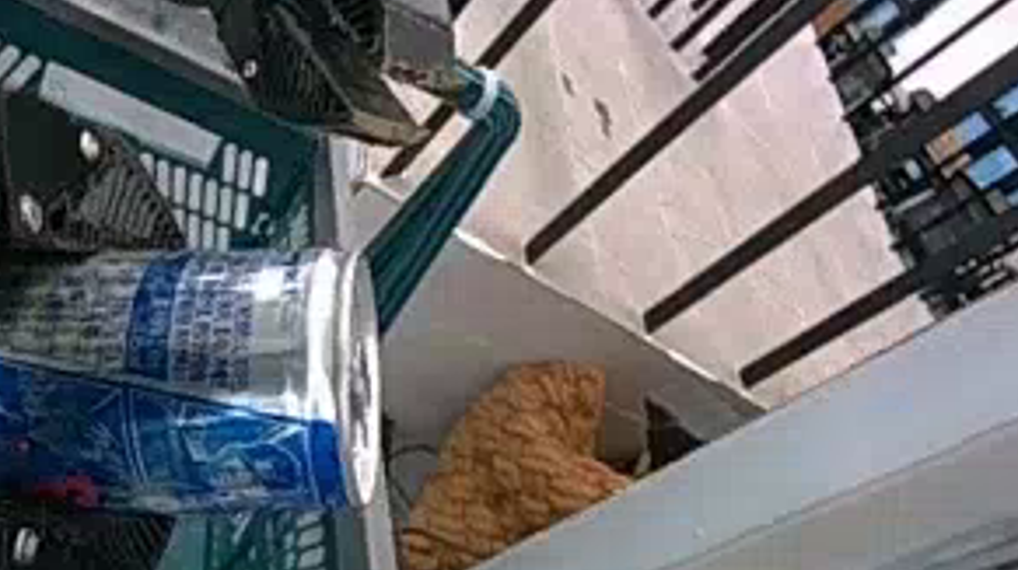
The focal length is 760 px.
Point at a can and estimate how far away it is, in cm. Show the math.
Pixel: (141, 382)
Edges: (84, 260), (88, 505)
Span in the image = sqrt((88 - 84)^2 + (505 - 260)^2) = 245 px
Actual span: about 4.6 cm
Depth = focal length * actual span / span in the image = 760 * 4.6 / 245 = 14.3 cm
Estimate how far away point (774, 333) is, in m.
1.607
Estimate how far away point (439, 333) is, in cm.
128.1
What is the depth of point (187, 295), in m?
0.139
